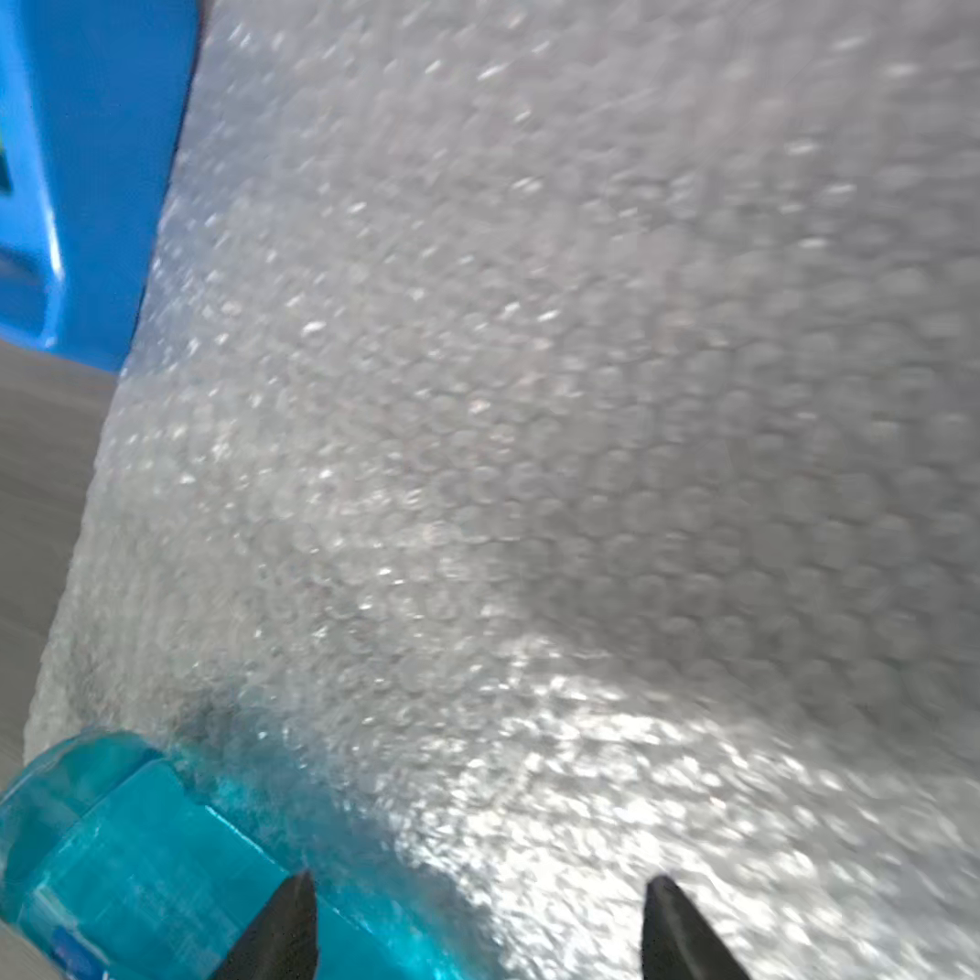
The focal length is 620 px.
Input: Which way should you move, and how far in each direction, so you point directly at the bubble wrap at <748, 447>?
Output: right 5.3 cm, up 4.8 cm
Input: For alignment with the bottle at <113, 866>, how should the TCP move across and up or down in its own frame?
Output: left 10.5 cm, down 5.9 cm
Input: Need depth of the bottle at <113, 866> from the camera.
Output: 16.8 cm
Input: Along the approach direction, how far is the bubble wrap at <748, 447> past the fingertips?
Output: 6.3 cm
